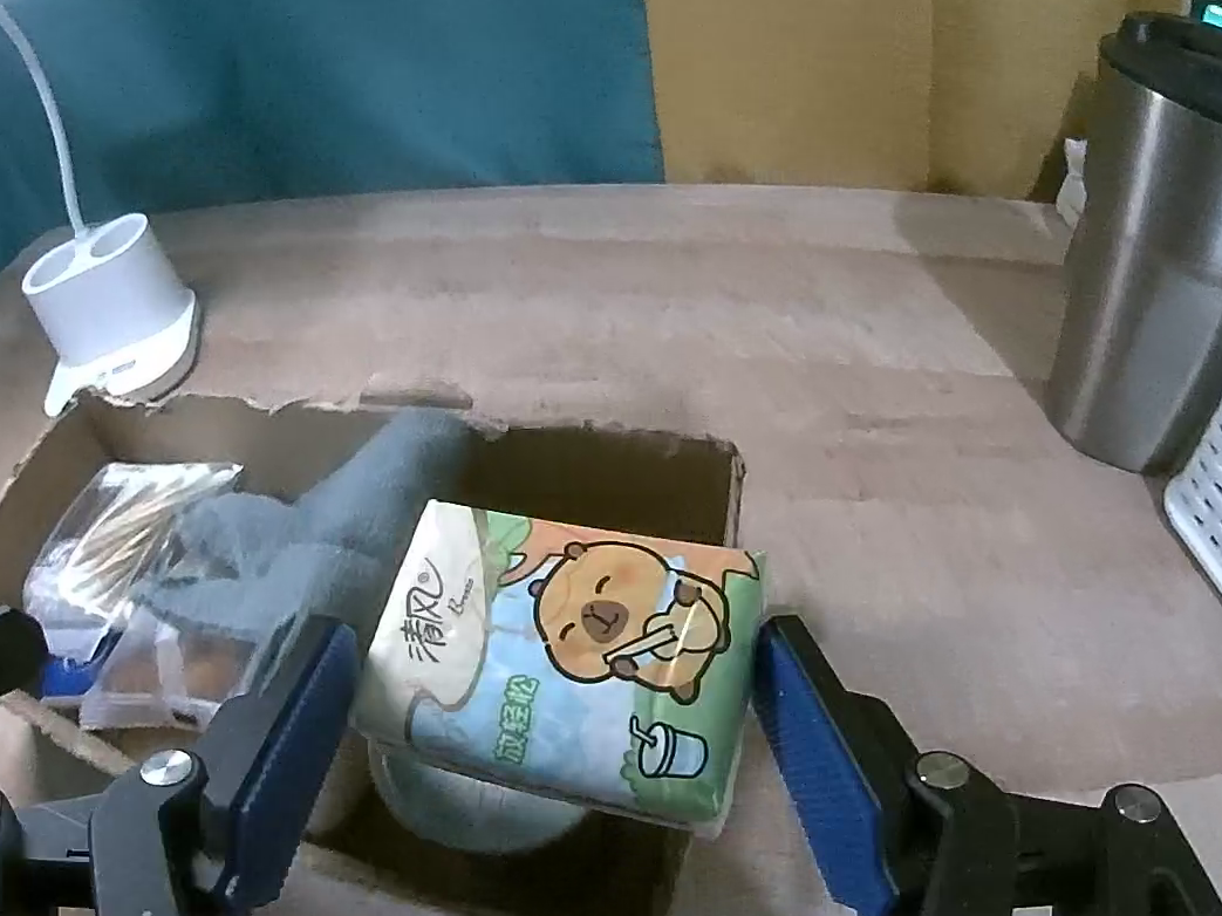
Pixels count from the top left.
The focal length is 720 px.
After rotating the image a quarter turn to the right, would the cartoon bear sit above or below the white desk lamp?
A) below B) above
A)
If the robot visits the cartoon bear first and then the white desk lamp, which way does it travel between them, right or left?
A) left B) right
A)
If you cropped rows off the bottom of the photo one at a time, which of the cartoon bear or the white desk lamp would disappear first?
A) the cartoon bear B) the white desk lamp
A)
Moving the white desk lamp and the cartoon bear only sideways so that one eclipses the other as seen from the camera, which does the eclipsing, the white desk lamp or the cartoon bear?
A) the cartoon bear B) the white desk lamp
A)
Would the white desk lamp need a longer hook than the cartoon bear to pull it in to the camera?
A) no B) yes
B)
